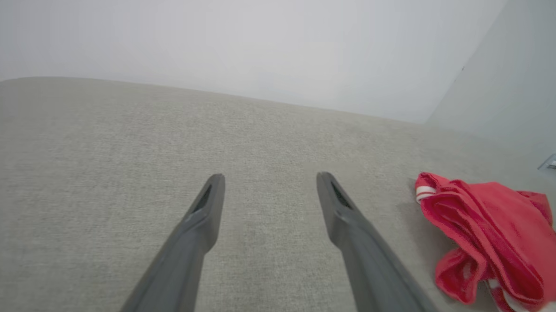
Query: Which is farther away in this picture, the spot at column 357, row 84 or the spot at column 392, row 126?
Result: the spot at column 357, row 84
Query: Let me know the depth of the spot at column 196, row 123. (in inches)
Result: 11.7 inches
Query: camera to the spot at column 416, row 171 longer than camera to the spot at column 506, row 256?
Result: yes
Query: Determine whether the spot at column 202, row 132 is positioned at a distance of less than 5 inches from the camera.
Result: no
Query: Tell me the distance between the camera and the spot at column 20, row 0. (in inches)
Result: 14.9 inches
Query: In the actual world, the spot at column 392, row 126 is how far from the spot at column 416, row 171 in inches?
Result: 5.6 inches
